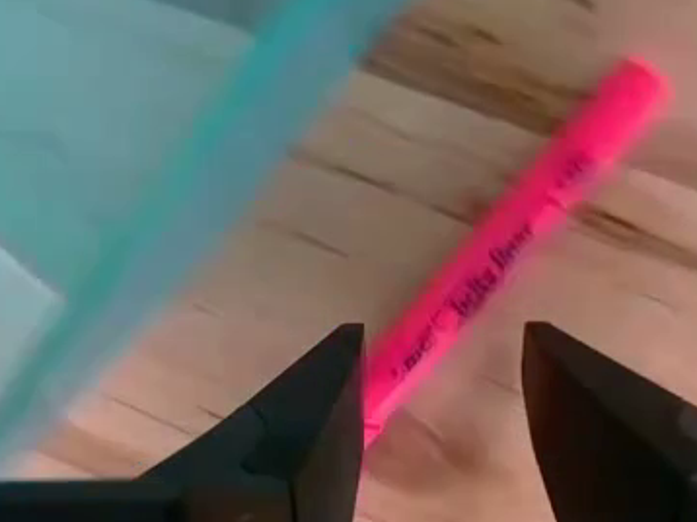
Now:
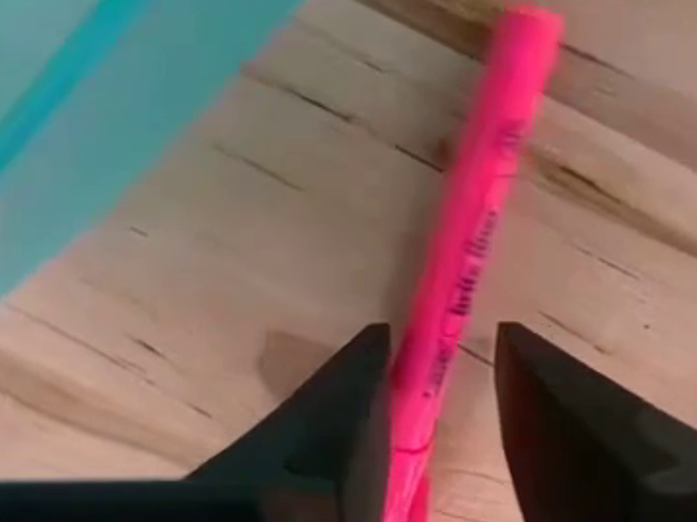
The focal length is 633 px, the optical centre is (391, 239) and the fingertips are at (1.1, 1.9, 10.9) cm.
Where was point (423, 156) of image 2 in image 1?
[456, 213]
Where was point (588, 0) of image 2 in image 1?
[597, 54]
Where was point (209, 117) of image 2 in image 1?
[260, 196]
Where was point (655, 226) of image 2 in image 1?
[692, 258]
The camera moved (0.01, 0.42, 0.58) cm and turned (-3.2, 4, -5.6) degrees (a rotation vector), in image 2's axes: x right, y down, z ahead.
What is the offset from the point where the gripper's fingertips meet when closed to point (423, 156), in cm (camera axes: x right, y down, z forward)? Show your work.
Same point in image 1: (456, 213)
Lens distortion: small
Without the rotation = (456, 213) rotated by (3.2, -4, 5.6) degrees = (416, 182)
Shift in y = 182 - 156 = 26 px
Pixels from centre = 182 - 239 = -57 px
Depth = (focal length * move down - pixels from centre * move ahead) / shift = (633 * 0.42 - (-57) * 0.58) / 26 = (265.86 - (-33.06)) / 26 = 298.92 / 26 = 11.5 cm
Right of the camera = (x - centre x) * depth / focal length = (423 - 391) * 11.5 / 633 = 0.6 cm
Down from the camera = (y - centre y) * depth / focal length = (156 - 239) * 11.5 / 633 = -1.5 cm
From the fingertips = (right, down, depth) - fingertips = (0.6, -1.5, 11.5) - (1.1, 1.9, 10.9) = (-0.5, -3.4, 0.6) cm
Would closing now pinch that exact spot? no
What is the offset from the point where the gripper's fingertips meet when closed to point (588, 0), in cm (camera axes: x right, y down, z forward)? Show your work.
Same point in image 1: (597, 54)
Lens distortion: small
Without the rotation = (597, 54) rotated by (3.2, -4, 5.6) degrees = (571, 38)
Shift in y = 38 - 0 = 38 px
Pixels from centre = 38 - 239 = -201 px
Depth = (focal length * move down - pixels from centre * move ahead) / shift = (633 * 0.42 - (-201) * 0.58) / 38 = (265.86 - (-116.58)) / 38 = 382.44 / 38 = 10.1 cm
Right of the camera = (x - centre x) * depth / focal length = (588 - 391) * 10.1 / 633 = 3.1 cm
Down from the camera = (y - centre y) * depth / focal length = (0 - 239) * 10.1 / 633 = -3.8 cm
From the fingertips = (right, down, depth) - fingertips = (3.1, -3.8, 10.1) - (1.1, 1.9, 10.9) = (2.0, -5.7, -0.8) cm
Would closing now pinch that exact spot? no
